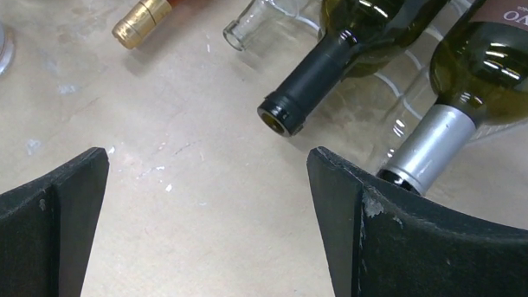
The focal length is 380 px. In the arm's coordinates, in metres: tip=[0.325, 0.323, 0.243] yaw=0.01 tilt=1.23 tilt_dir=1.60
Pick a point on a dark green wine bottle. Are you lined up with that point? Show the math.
Dark green wine bottle: at (501, 60)
Going straight down, the gripper lands at: (221, 208)
Gap right in the image ~ 0.173 m
Gap up in the image ~ 0.070 m
Image right, in the arm's axes = (cos(yaw), sin(yaw)) = (cos(0.01), sin(0.01)) = (1.000, 0.010)
Image up, in the arm's axes = (-sin(yaw), cos(yaw)) = (-0.010, 1.000)
Move = gap right * image right + gap up * image up = 0.173 * (1.000, 0.010) + 0.070 * (-0.010, 1.000) = (0.172, 0.072) m
Target = tip + move = (0.325, 0.323) + (0.172, 0.072) = (0.497, 0.395) m
Length of the move = sqrt(0.172**2 + 0.072**2) = 0.186 m
Lined up (within 0.02 m)? 0.186 >= 0.02, so no
